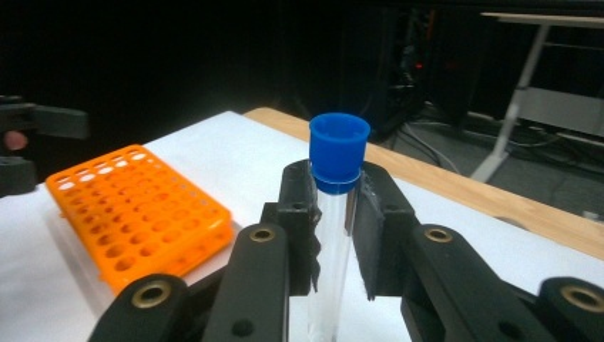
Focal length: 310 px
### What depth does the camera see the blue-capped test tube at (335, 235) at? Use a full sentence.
The blue-capped test tube at (335, 235) sits 8.9 cm from the camera.

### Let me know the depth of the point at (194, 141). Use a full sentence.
The point at (194, 141) lies at roughly 56.6 cm from the camera.

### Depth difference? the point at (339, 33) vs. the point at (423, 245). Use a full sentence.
Relative to the point at (423, 245), the point at (339, 33) is further back by 139.4 cm.

